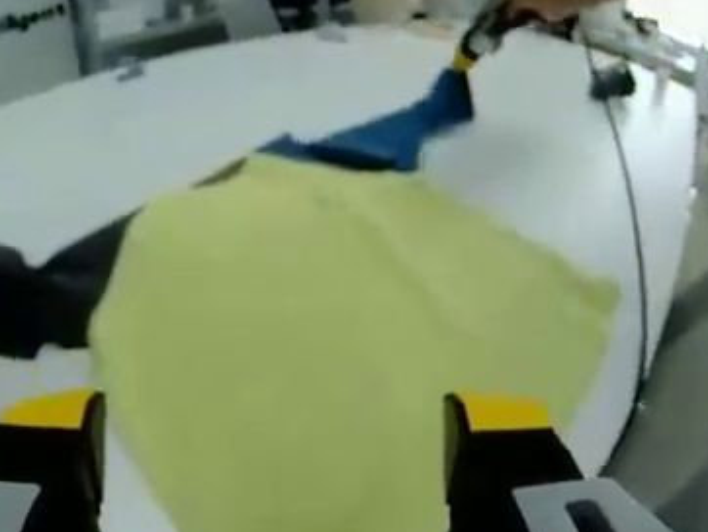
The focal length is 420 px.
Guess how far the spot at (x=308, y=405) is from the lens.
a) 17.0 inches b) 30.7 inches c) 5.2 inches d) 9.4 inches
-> d
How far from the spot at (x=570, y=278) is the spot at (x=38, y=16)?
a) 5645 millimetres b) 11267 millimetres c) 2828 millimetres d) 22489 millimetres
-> c
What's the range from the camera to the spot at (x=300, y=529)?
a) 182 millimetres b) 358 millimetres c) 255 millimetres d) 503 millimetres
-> a
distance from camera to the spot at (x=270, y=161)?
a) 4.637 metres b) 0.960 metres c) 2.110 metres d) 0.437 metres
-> d
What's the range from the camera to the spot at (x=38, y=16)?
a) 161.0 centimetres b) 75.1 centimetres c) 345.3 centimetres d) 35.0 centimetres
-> a
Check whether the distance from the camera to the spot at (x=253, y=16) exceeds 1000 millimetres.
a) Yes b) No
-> a
